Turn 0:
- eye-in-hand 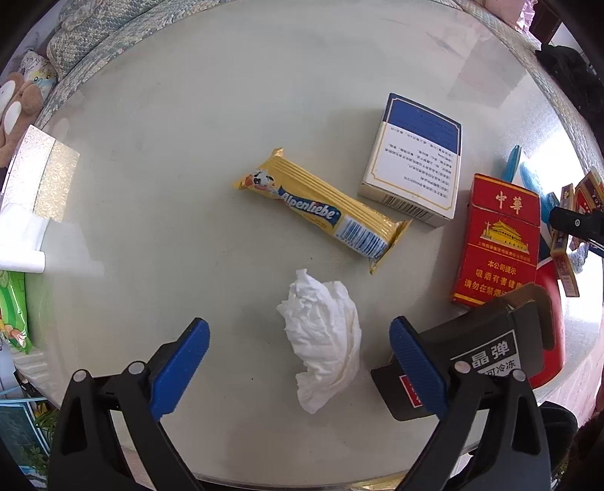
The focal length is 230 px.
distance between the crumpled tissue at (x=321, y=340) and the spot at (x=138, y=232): 16.6 centimeters.
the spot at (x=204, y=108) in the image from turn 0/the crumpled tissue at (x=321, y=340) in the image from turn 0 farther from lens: The spot at (x=204, y=108) in the image from turn 0.
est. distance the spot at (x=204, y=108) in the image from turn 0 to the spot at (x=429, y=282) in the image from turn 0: 23.0 centimeters.
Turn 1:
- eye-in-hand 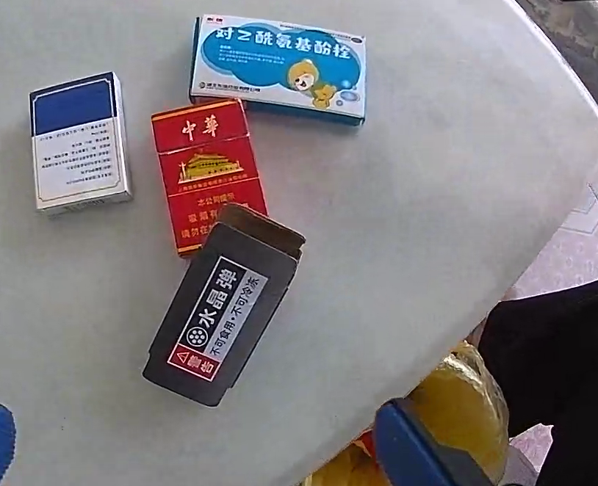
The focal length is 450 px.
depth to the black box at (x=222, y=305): 23.5 centimeters.
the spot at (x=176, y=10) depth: 29.2 centimeters.
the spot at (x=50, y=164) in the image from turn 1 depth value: 24.8 centimeters.
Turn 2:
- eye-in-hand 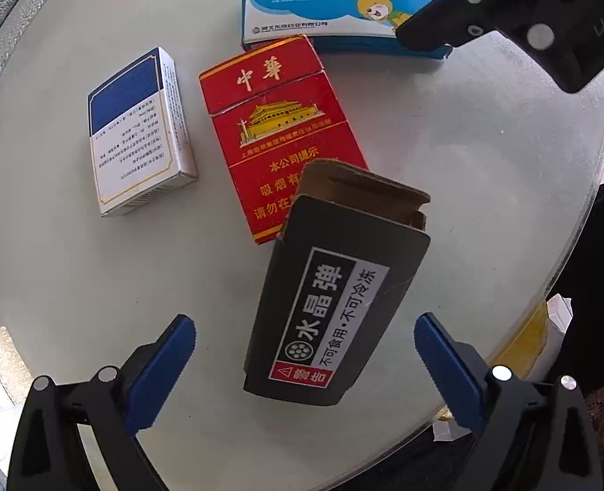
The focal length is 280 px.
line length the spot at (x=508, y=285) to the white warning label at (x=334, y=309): 11.7 centimeters.
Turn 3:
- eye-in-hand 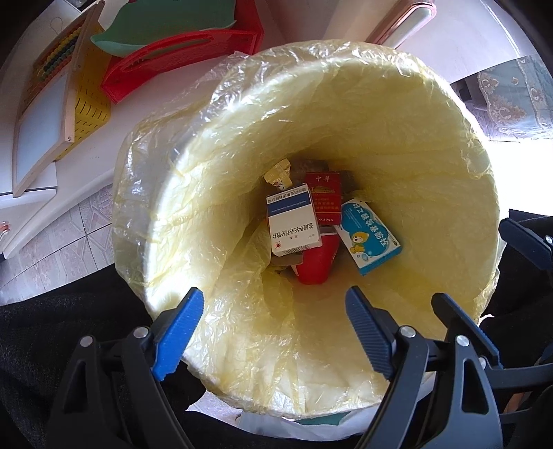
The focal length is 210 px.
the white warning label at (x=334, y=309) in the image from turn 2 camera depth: 9.7 centimeters.
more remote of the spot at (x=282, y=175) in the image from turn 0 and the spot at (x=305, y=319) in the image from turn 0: The spot at (x=282, y=175) in the image from turn 0.
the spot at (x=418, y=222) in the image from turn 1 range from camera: 29.8 centimeters.
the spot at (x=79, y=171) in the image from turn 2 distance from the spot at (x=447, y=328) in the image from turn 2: 26.3 centimeters.
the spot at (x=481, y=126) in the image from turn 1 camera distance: 31.3 centimeters.
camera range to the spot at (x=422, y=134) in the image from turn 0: 12.5 centimeters.
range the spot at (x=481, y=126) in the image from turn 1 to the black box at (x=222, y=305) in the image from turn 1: 23.1 centimeters.
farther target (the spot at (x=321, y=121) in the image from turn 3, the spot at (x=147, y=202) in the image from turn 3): The spot at (x=321, y=121) in the image from turn 3.
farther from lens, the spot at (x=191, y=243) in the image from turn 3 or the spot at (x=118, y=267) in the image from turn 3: The spot at (x=191, y=243) in the image from turn 3.
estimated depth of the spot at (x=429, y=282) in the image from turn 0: 13.5 centimeters.
